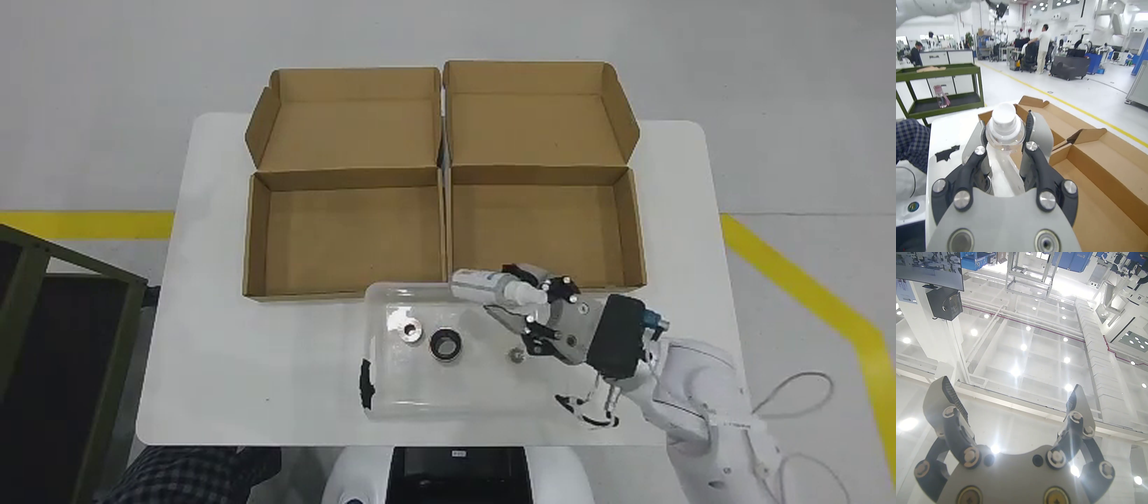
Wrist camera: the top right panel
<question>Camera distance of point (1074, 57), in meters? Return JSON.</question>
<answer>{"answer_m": 2.872}</answer>
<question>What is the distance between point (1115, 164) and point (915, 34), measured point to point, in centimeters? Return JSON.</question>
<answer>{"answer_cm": 715.1}</answer>
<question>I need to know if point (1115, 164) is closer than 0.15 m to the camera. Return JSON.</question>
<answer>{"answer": false}</answer>
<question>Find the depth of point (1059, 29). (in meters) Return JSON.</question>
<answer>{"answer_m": 4.533}</answer>
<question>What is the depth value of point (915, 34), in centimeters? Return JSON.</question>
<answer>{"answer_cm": 389.1}</answer>
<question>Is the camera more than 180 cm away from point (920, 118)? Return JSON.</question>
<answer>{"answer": false}</answer>
